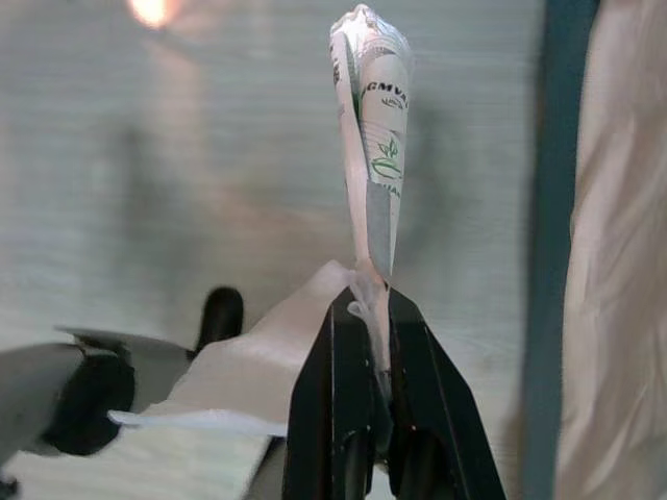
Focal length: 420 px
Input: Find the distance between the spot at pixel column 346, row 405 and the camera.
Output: Looks like 0.068 m.
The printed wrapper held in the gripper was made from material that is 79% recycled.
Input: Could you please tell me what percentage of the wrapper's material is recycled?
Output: 79%
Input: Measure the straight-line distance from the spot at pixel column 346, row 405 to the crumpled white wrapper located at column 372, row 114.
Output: About 0.100 m.
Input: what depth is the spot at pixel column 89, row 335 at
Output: I'd estimate 0.371 m.
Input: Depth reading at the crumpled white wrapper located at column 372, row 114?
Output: 0.139 m from the camera.
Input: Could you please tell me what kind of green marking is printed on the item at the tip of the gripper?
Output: It has a green leaf-like design printed on it.
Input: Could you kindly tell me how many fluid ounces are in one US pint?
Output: 16 US fluid ounces
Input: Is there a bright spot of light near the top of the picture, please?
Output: Yes, there is.
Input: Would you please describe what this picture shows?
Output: A black gripper holds a thin, folded white wrapper with printing on it above a pale surface, with a sheet of white material and a grey and black device to the left, and a dark strip and wrinkled pale material to the right.
